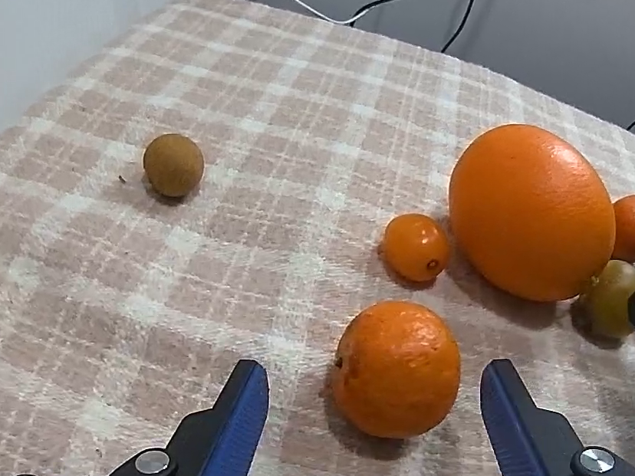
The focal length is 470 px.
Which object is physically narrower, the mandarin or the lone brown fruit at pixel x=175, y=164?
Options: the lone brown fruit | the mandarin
the lone brown fruit
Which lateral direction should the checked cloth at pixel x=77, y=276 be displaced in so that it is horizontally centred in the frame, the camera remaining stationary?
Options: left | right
right
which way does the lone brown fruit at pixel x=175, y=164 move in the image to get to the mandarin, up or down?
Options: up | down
down
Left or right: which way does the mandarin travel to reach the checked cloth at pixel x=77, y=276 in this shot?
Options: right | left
left
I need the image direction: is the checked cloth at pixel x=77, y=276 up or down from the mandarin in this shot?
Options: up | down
up
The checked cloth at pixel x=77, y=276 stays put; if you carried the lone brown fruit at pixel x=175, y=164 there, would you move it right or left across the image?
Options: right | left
left
